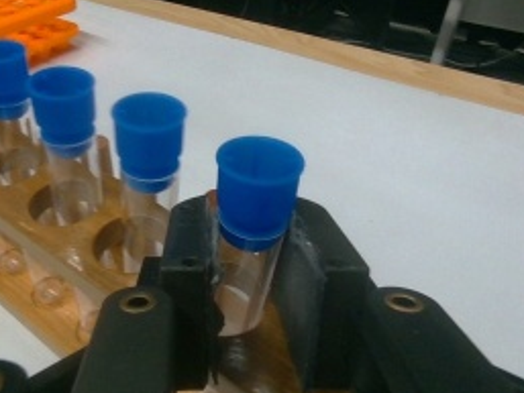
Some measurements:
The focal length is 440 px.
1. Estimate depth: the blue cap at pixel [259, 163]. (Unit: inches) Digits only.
3
